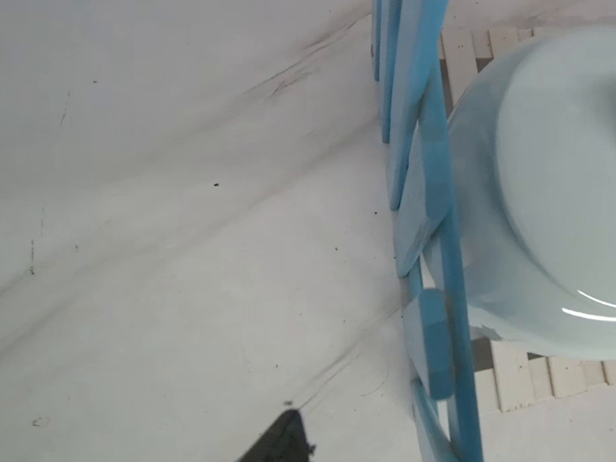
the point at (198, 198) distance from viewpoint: 27.0 cm
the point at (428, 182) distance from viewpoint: 9.6 cm
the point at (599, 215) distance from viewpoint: 11.9 cm
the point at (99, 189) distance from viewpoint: 27.4 cm
